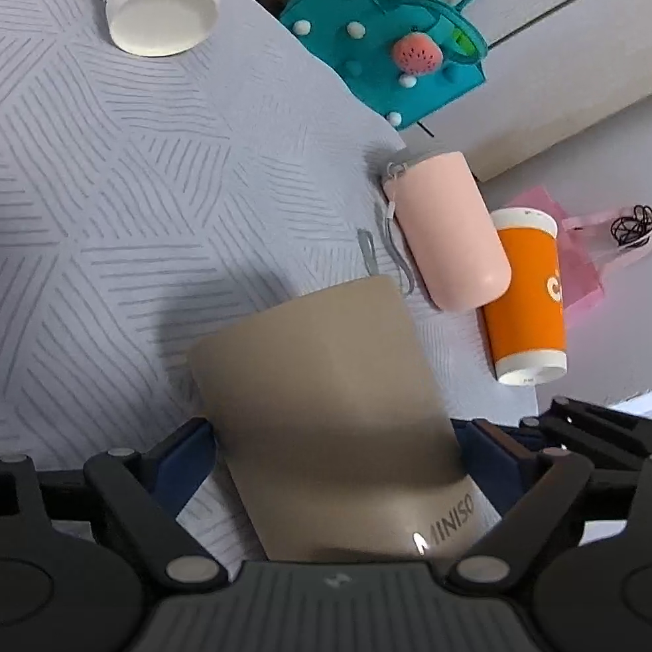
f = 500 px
### Turn this picture upside down. Is the beige MINISO cup at pixel (x=329, y=406) then on the right or left of the pink bottle at pixel (x=445, y=240)?
right

### Which half of the picture would contain the pink bottle at pixel (x=445, y=240), right or left, after a flip that keeps the top and bottom edges where they are?
left

### If a grayscale depth render shows close things white and distant things black, which would be whiter, the orange cup at pixel (x=528, y=300) or the beige MINISO cup at pixel (x=329, y=406)?
the beige MINISO cup

### Were the wrist camera rolled upside down about its lens axis, would the beige MINISO cup at pixel (x=329, y=406) show up to the left or right of the orange cup at pixel (x=528, y=300)?
right

